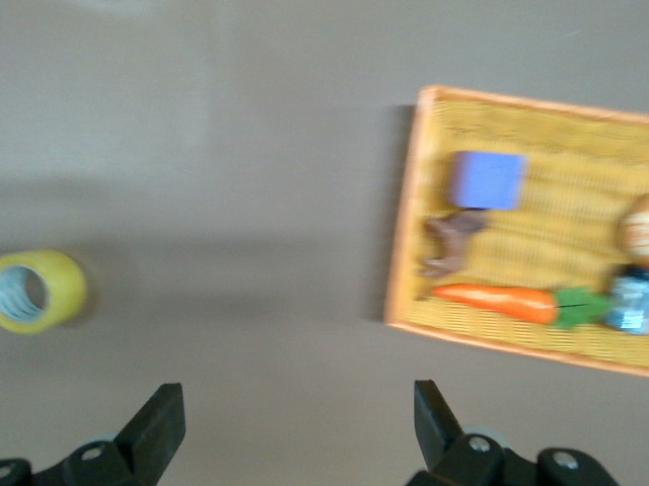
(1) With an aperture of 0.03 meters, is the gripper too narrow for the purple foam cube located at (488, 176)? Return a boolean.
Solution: True
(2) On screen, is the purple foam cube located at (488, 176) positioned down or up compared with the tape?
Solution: Up.
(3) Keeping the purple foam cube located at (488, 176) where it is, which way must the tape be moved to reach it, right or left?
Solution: Right.
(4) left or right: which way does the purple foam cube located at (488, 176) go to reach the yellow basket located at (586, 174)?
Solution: Right.
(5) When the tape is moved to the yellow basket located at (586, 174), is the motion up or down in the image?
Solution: Up.
